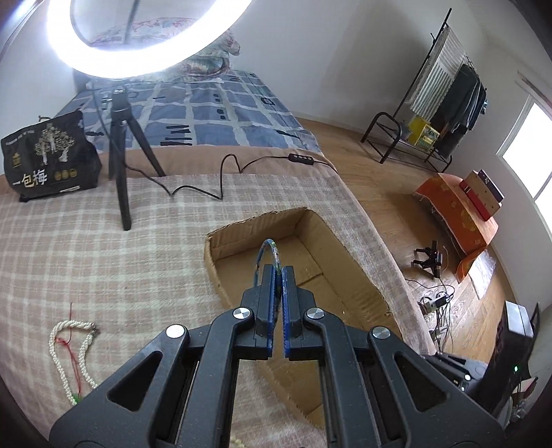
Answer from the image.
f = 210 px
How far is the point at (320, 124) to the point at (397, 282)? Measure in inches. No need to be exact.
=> 65
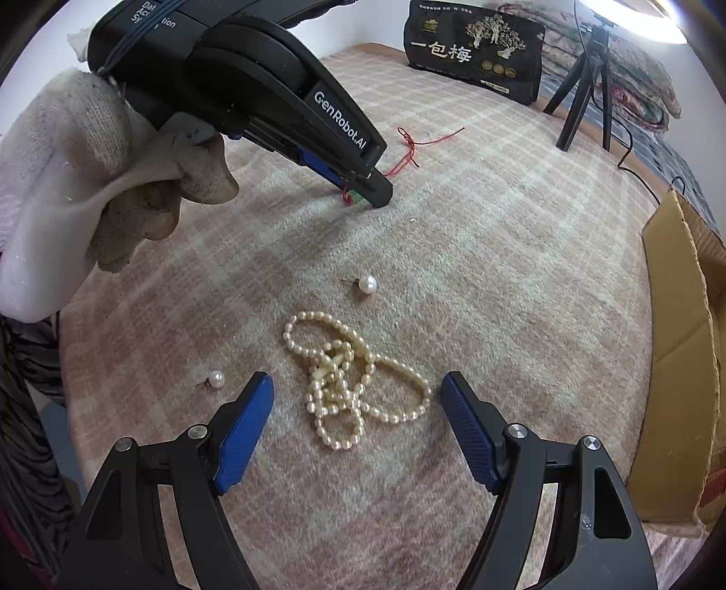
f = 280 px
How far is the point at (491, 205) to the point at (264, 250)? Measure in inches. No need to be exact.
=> 6
